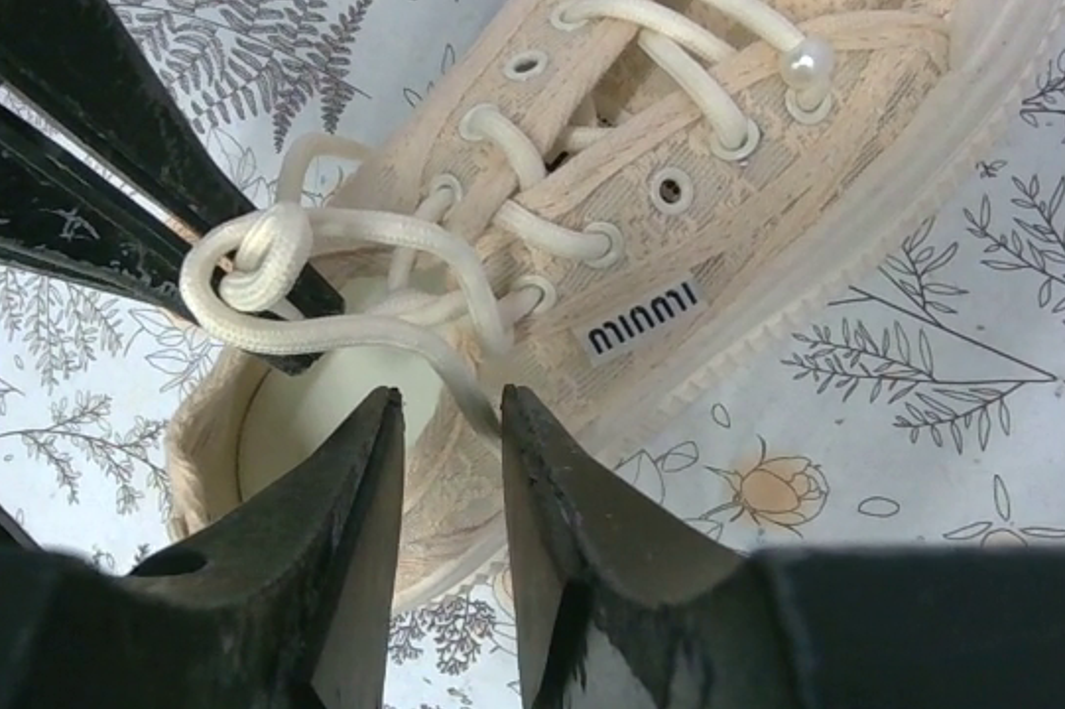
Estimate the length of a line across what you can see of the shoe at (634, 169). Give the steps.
Real size ≈ 9.3 cm
Edge pixels: (499, 14), (779, 336)
Size in the image = √((779 - 499)² + (336 - 14)²) = 427 px
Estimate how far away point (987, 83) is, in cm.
16.0
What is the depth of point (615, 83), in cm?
16.5
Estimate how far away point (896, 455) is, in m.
0.19
